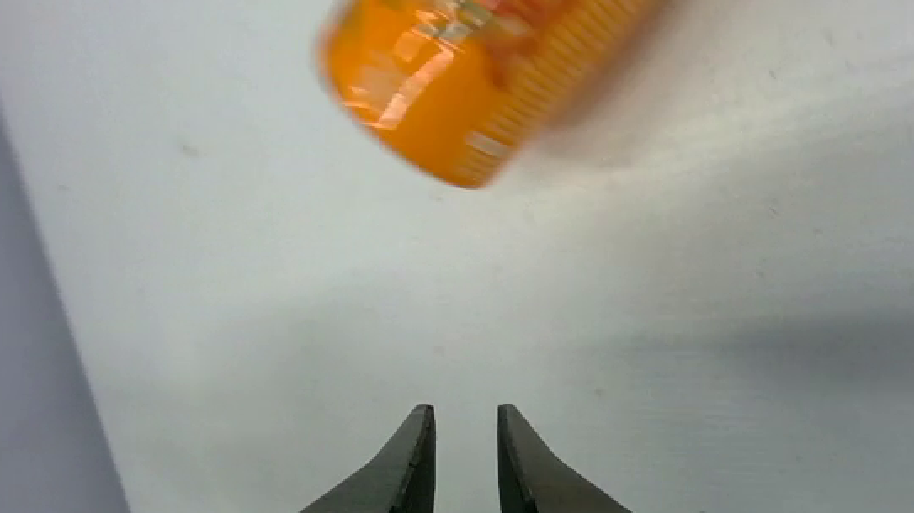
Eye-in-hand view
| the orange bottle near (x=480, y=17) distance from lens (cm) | 14 |
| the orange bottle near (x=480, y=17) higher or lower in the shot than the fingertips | higher |
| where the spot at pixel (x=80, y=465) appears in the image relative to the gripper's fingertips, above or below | below |
